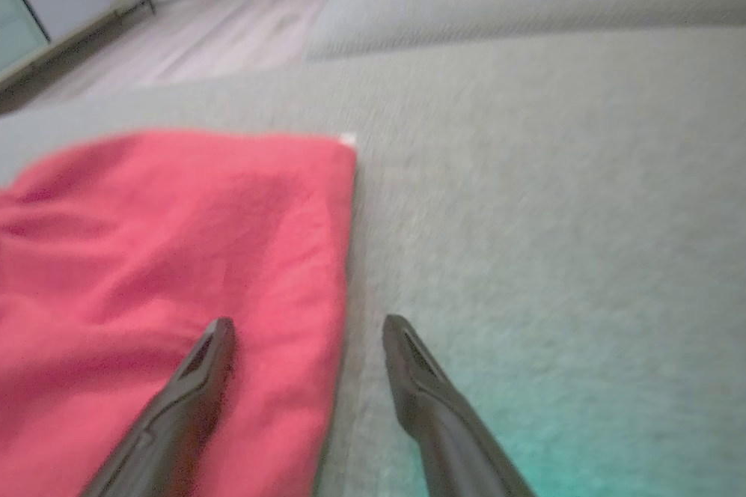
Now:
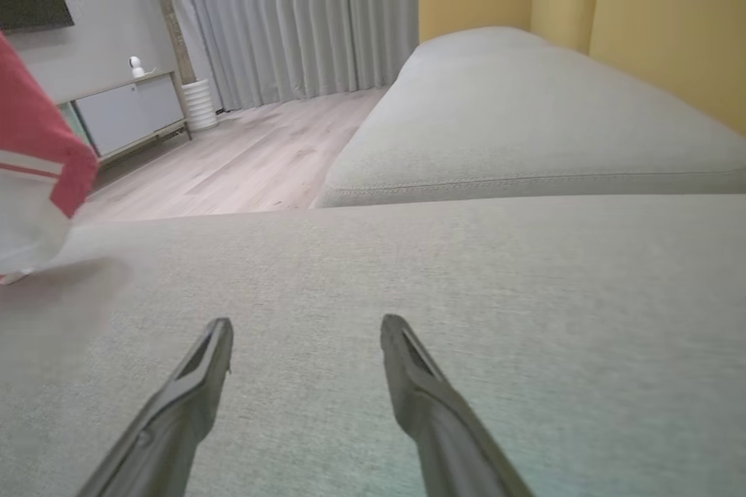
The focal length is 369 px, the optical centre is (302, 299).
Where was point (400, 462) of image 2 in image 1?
hidden
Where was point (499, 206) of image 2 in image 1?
[534, 40]
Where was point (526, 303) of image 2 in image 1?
[580, 151]
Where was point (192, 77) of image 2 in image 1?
out of view
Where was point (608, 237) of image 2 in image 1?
[682, 69]
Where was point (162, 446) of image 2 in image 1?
on the gripper
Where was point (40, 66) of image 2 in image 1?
out of view
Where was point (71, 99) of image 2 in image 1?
out of view
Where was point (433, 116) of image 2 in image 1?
out of view
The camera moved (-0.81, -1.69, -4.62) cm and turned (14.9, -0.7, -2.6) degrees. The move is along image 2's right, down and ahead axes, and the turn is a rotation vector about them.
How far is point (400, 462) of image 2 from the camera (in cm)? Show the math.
In image 1: hidden, so can't triangulate
Depth by eye ≈ 14.0 cm
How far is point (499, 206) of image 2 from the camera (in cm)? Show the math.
In image 1: (534, 40)
Lens distortion: too large to triangulate
Depth by eye ≈ 30.1 cm
